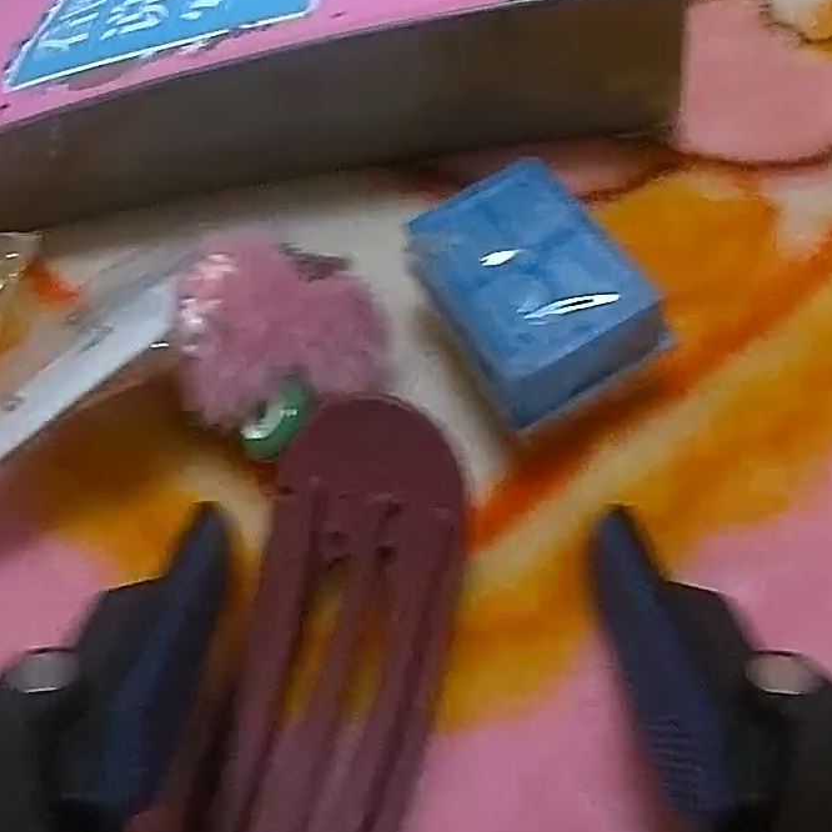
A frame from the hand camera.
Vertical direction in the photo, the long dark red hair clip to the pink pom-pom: up.
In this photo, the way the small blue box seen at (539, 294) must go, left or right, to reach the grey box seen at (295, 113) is left.
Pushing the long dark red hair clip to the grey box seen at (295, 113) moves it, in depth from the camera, farther
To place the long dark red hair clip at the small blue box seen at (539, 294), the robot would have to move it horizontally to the right in the image.
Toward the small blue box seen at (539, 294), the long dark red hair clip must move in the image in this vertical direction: up.
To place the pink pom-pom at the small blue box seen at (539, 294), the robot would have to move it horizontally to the right in the image.
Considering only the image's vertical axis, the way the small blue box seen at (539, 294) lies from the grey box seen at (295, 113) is down.
